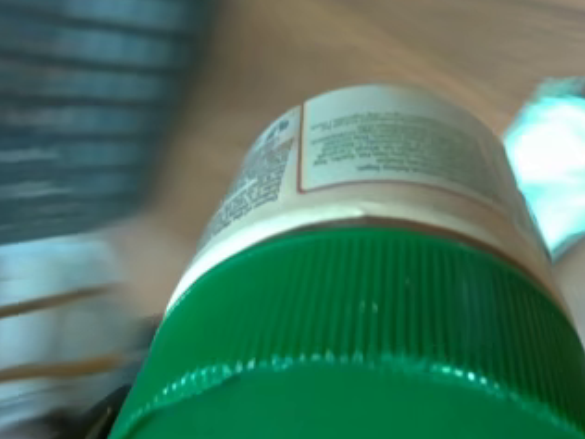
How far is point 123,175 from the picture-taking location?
64.5 cm

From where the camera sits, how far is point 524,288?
0.07 m

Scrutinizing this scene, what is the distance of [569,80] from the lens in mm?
312

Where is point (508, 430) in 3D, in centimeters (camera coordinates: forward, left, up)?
(6.1, -2.3, -2.2)

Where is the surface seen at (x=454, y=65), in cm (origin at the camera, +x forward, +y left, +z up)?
(36.9, -10.3, 9.8)

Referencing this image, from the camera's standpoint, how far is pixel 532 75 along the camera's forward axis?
0.33 metres

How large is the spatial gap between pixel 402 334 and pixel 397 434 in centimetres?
1.1

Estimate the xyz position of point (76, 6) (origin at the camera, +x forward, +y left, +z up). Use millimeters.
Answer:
(494, 169, 169)

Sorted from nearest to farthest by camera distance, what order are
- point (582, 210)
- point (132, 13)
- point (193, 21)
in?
point (582, 210) → point (132, 13) → point (193, 21)

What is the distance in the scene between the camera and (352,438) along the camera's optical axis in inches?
2.53

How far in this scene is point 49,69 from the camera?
0.52 m

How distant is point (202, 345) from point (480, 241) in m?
0.04

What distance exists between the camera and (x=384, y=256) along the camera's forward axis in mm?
71

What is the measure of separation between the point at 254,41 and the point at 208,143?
108 millimetres

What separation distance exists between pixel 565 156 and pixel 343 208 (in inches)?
10.08

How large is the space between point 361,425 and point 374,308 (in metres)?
0.01

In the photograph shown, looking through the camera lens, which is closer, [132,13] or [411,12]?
[411,12]

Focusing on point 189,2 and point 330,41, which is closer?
point 330,41

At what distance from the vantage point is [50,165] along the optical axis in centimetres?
58.0

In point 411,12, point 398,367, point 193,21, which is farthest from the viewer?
point 193,21

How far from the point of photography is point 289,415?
6.4 cm

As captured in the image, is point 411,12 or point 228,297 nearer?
point 228,297

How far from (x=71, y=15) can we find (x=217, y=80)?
0.13 meters
